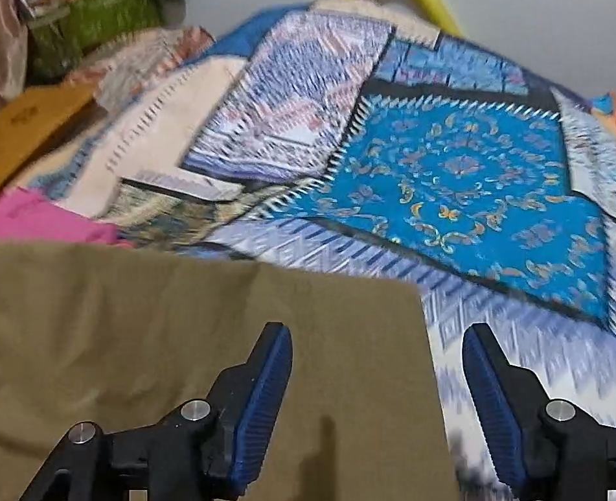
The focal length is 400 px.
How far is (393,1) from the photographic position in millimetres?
1105

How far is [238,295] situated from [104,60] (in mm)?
965

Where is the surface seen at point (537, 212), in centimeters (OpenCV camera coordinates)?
(17.1, -2.8, 26.4)

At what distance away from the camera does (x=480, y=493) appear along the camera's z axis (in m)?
0.173

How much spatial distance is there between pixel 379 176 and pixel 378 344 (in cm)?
16.5

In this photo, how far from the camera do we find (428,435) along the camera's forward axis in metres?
0.169

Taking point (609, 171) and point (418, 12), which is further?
point (418, 12)

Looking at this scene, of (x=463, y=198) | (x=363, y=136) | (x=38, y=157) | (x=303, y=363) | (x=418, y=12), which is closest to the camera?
(x=303, y=363)

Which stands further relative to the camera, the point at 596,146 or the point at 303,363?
the point at 596,146

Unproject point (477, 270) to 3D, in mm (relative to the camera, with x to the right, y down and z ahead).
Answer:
(105, 13, 233)

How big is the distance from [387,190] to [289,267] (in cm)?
11.7

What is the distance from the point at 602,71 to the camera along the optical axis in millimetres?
964

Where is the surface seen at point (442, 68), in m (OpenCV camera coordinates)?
(0.164, -0.233, 0.450)

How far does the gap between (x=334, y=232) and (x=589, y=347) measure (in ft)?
0.588

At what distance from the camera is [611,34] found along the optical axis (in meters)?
0.856

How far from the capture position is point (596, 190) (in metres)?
0.277

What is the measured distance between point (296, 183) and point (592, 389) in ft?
0.968

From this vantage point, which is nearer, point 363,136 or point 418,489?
point 418,489

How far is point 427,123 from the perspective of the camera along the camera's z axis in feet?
1.232

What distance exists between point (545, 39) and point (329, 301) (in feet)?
4.215

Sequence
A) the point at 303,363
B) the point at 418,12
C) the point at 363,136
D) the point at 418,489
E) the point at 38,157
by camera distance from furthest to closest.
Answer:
the point at 418,12
the point at 38,157
the point at 363,136
the point at 303,363
the point at 418,489

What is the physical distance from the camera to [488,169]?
0.305 m

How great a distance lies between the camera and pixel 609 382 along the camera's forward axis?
18.5 centimetres
